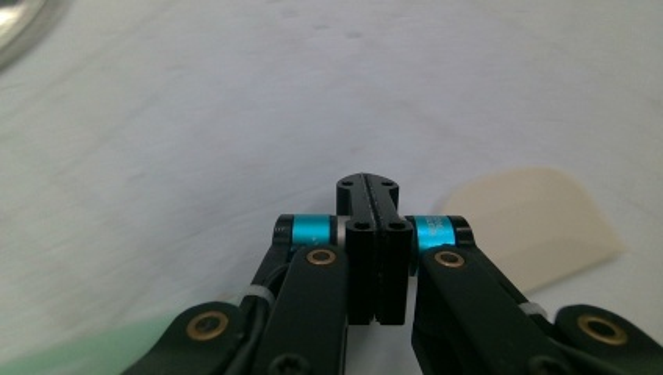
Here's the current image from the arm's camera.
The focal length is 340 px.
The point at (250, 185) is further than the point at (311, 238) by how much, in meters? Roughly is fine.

0.06 metres

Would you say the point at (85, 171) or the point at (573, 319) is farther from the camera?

the point at (85, 171)

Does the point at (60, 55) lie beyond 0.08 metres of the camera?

yes

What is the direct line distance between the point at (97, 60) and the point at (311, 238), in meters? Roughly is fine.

0.14 metres

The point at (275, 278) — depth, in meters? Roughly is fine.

0.07 metres

